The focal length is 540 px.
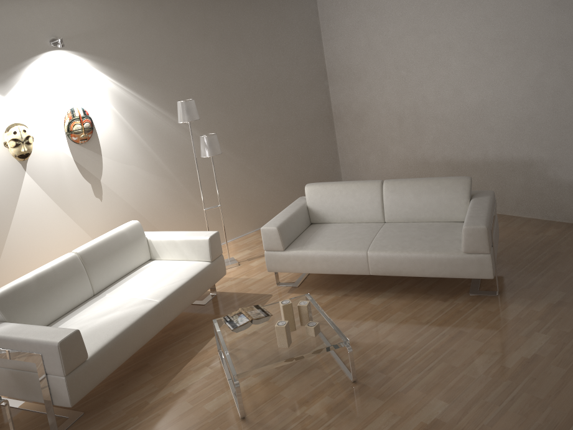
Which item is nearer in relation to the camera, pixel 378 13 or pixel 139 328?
pixel 139 328

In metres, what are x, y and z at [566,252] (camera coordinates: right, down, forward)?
(2.29, 0.30, 4.61)

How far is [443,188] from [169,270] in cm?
231

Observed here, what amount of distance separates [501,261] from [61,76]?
162 inches

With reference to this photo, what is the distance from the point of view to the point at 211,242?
4.54 meters

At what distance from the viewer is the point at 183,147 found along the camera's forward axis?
5625 mm

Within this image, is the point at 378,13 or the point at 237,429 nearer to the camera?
the point at 237,429

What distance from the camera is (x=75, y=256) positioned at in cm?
412

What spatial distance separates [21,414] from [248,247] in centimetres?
273

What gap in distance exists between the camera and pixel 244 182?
6.20 metres

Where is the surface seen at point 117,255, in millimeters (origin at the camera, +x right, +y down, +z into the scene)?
(-1344, 315, 4442)

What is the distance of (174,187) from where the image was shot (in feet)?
18.5

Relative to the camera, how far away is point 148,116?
17.4ft

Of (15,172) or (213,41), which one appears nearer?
(15,172)

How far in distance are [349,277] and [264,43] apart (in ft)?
9.68

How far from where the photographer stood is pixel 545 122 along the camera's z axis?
198 inches

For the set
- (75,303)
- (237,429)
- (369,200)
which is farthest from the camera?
(369,200)

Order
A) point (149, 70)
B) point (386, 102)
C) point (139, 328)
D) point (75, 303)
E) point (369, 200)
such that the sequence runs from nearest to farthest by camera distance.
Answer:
point (139, 328) → point (75, 303) → point (369, 200) → point (149, 70) → point (386, 102)

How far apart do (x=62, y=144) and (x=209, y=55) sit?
181cm

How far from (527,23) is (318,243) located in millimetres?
2792

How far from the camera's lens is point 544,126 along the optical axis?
505 centimetres

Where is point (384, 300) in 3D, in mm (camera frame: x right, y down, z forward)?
(744, 632, 4309)

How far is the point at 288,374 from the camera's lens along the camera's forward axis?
358cm
